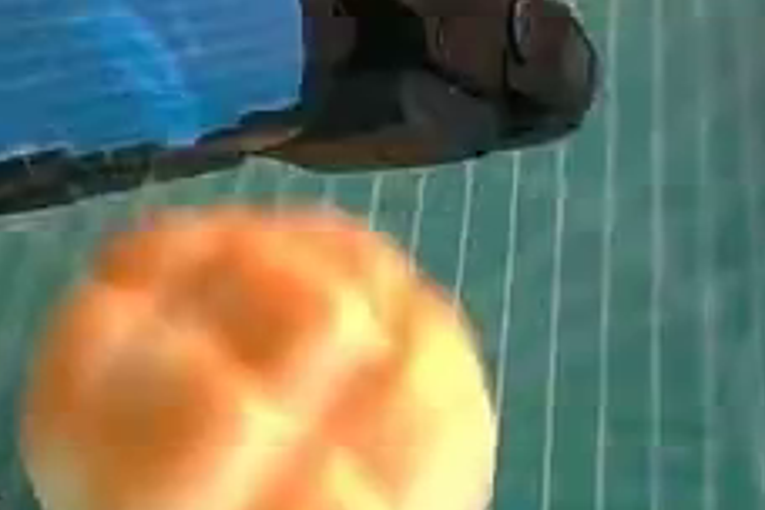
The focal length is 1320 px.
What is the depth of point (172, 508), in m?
0.19
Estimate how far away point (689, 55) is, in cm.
28.6
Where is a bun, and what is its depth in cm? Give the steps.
Pixel: (260, 427)
Edge pixels: (21, 424), (498, 424)
Size in pixels = 498 - 21 = 477 px
Real size ≈ 7.3 cm
Depth = focal length · real size / size in pixels = 1320 · 7.3 / 477 = 20.2 cm
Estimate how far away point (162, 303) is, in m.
0.20
